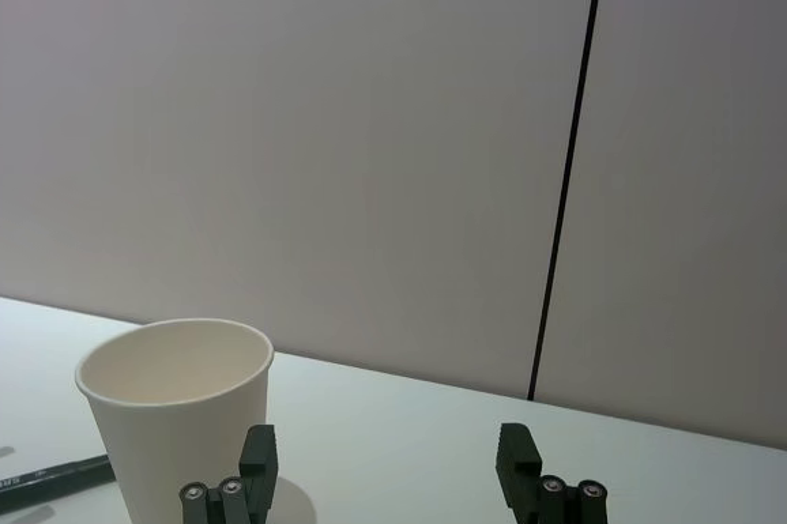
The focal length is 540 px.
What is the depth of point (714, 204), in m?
0.345
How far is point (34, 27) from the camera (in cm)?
47.9
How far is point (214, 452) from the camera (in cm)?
23.6
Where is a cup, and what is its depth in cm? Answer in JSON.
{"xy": [174, 388], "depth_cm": 29.8}
